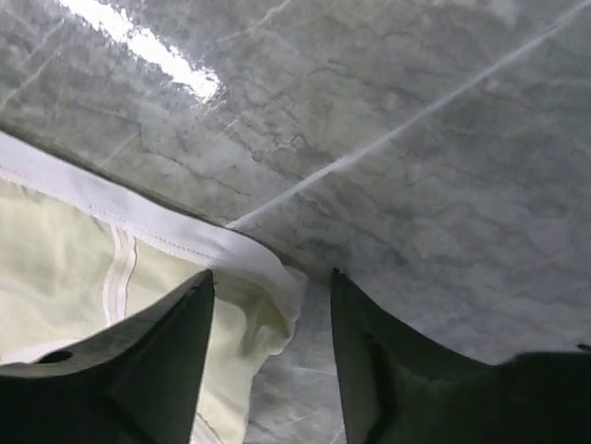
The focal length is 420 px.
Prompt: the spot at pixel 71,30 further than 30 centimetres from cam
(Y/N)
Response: N

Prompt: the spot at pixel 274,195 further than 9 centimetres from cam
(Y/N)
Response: Y

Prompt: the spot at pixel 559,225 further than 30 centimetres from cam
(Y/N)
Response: N

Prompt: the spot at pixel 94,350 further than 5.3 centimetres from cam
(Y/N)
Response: Y

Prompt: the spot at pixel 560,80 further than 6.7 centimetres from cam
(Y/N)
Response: Y

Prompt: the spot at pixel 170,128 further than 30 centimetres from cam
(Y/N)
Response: N

